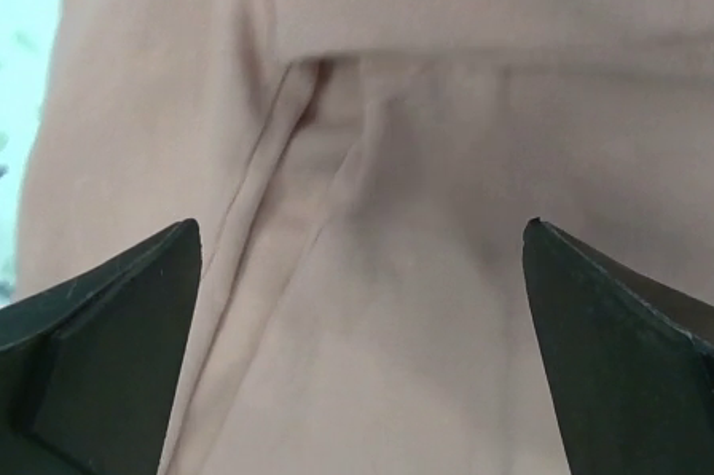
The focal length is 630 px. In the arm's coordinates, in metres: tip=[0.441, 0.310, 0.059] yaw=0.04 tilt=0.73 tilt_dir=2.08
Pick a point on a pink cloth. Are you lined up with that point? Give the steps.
Pink cloth: pixel (394, 15)
Going straight down, the gripper lands at: (417, 187)
Gap right in the image ≈ -0.007 m
Gap up in the image ≈ 0.050 m
Image right, in the arm's axes = (cos(yaw), sin(yaw)) = (cos(0.04), sin(0.04)) = (0.999, 0.040)
Image up, in the arm's axes = (-sin(yaw), cos(yaw)) = (-0.040, 0.999)
Move = gap right × image right + gap up × image up = -0.007 × (0.999, 0.040) + 0.050 × (-0.040, 0.999) = (-0.009, 0.050) m
New position = tip + move = (0.441, 0.310) + (-0.009, 0.050) = (0.432, 0.360) m
Distance to move = √((-0.009)² + 0.050²) = 0.051 m
Lined up (within 0.02 m)? 0.051 ≥ 0.02, so no
